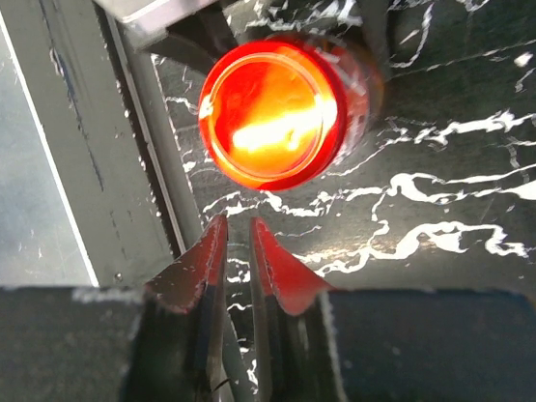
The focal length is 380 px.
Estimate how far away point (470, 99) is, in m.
0.24
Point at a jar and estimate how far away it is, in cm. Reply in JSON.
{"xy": [291, 101], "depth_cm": 15.0}
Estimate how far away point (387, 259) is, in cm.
28.6
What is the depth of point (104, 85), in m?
0.35
